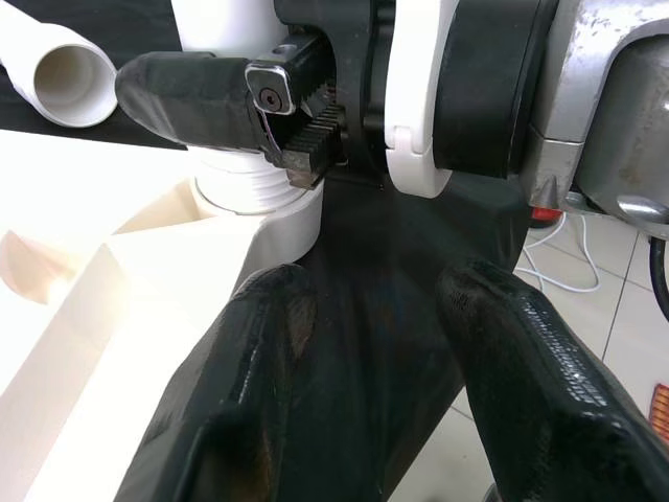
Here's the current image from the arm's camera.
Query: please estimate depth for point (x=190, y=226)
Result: The depth is 16.4 cm.
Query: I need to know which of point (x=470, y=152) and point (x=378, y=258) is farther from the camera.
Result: Point (x=378, y=258) is the more distant one.
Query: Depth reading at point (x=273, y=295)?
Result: Depth: 7.9 cm.
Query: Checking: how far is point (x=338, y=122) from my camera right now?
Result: It's 10.7 cm away.
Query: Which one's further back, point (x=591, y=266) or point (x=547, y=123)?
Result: Point (x=591, y=266) is more distant.
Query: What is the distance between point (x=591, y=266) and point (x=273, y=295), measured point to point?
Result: Estimated: 107.7 cm.
